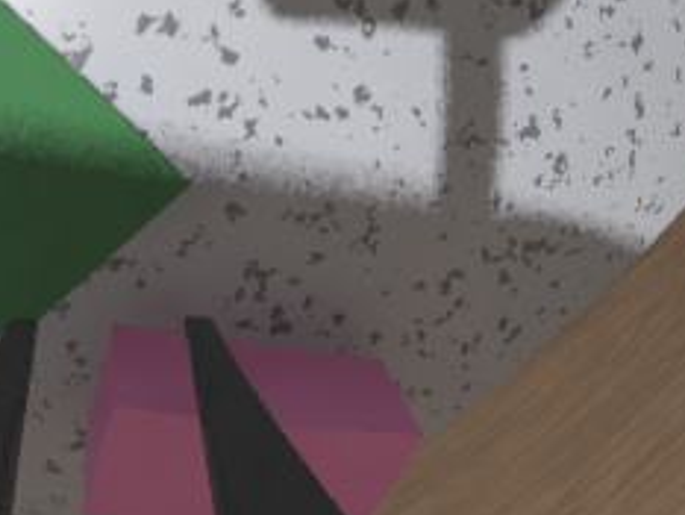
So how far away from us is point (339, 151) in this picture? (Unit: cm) 17.2 centimetres.
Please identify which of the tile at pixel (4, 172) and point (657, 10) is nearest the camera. The tile at pixel (4, 172).
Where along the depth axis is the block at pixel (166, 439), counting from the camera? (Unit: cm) 15.4 centimetres.
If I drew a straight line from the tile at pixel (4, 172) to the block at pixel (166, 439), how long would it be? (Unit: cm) 7.9 centimetres.
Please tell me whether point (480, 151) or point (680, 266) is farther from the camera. Point (680, 266).
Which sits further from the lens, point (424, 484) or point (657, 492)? Point (424, 484).
